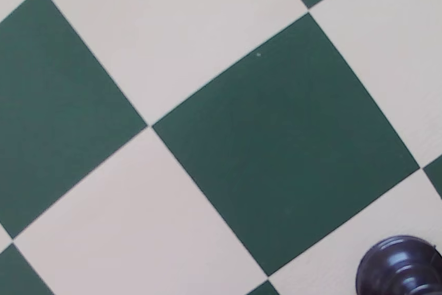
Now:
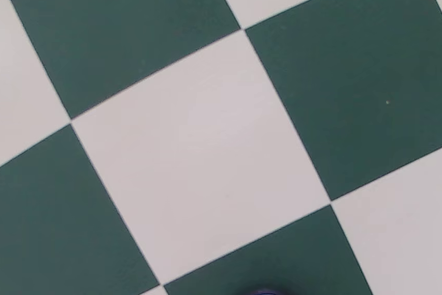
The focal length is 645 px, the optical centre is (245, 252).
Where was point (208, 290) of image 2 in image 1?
out of view
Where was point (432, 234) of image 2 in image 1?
out of view
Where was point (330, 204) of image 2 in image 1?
out of view
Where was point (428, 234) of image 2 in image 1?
out of view
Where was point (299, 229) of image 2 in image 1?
[17, 18]
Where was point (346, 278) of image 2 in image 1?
[69, 52]
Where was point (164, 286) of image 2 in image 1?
out of view
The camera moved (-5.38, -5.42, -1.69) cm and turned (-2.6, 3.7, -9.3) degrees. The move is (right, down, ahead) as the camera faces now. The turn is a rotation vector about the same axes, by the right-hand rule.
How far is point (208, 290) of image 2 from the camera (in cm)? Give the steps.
Match in image 1: out of view, so can't triangulate
Estimated depth ≈ 12.7 cm
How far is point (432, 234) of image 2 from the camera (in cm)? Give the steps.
Match in image 1: out of view, so can't triangulate
Estimated depth ≈ 12.4 cm
